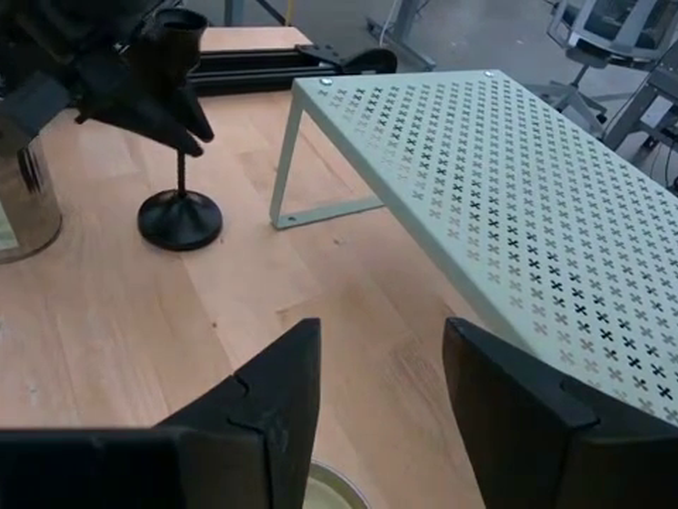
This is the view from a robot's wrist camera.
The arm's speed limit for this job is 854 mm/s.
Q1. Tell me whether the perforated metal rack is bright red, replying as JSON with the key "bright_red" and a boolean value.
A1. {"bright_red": false}

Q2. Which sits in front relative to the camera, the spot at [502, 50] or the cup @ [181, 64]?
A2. the cup @ [181, 64]

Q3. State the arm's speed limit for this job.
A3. 854 mm/s

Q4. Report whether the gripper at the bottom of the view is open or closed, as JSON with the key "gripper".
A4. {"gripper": "open"}

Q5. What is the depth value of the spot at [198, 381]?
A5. approx. 29.3 cm

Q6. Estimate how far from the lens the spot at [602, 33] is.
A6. approx. 226.7 cm

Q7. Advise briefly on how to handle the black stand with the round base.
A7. Grip its thin stem and keep it upright.

